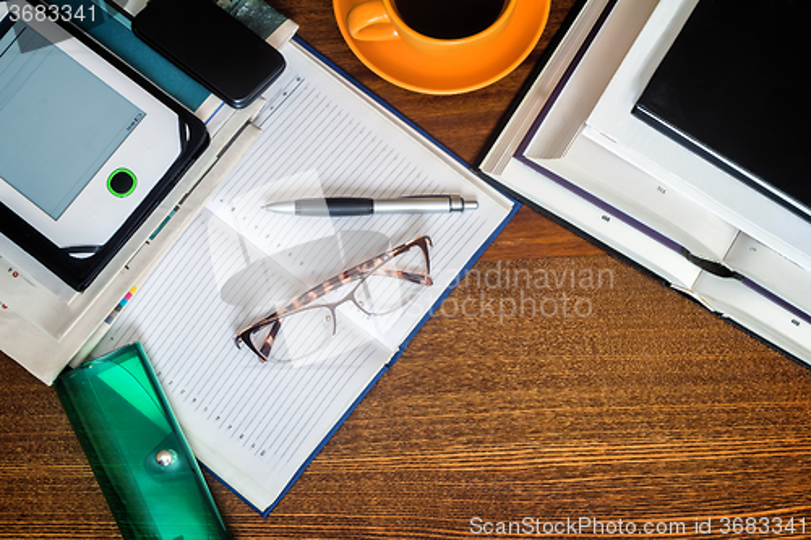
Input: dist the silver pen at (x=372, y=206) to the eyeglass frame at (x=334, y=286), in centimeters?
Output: 6 centimeters
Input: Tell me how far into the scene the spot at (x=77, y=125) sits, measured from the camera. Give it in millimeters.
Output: 373 millimeters
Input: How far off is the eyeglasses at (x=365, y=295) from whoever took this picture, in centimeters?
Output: 46 centimeters
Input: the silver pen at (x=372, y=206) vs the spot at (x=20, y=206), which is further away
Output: the silver pen at (x=372, y=206)
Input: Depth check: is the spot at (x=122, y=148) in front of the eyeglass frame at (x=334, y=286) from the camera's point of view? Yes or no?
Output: yes
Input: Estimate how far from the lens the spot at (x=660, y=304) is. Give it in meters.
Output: 0.46 meters
